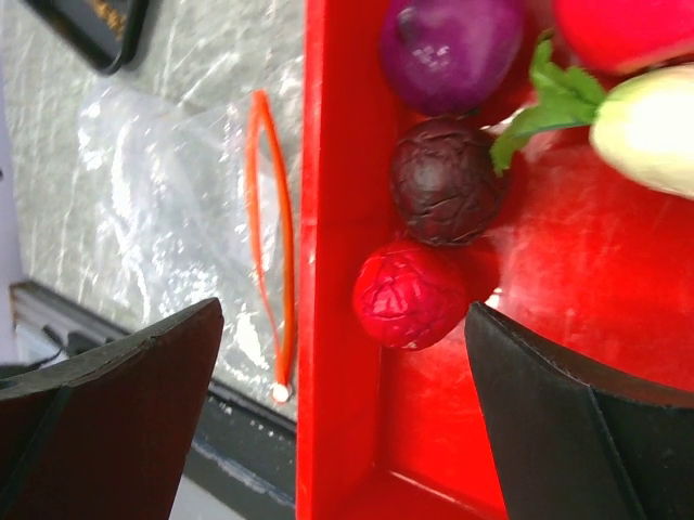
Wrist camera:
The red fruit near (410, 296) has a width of 0.066m.
